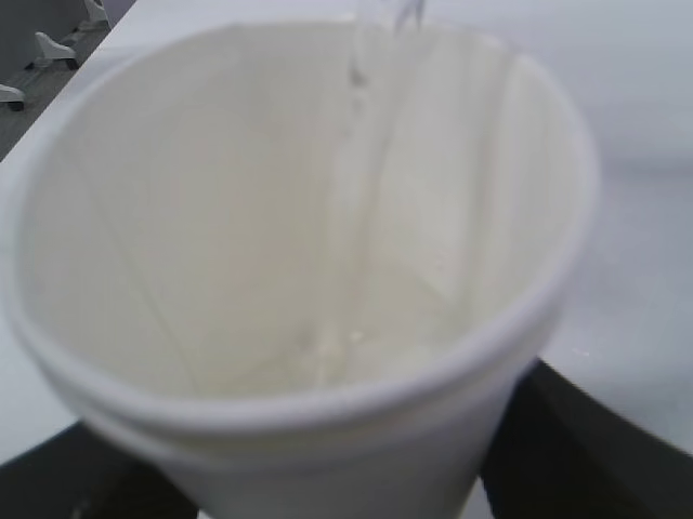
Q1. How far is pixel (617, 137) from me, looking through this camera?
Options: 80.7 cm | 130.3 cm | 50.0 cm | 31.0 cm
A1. 31.0 cm

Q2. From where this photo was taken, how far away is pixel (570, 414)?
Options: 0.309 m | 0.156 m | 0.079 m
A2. 0.079 m

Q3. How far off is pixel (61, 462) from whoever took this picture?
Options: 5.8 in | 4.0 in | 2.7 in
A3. 2.7 in

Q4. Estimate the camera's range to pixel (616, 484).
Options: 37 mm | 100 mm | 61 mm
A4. 61 mm

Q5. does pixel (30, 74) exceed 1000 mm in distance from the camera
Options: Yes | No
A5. Yes

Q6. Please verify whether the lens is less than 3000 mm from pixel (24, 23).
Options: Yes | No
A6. Yes

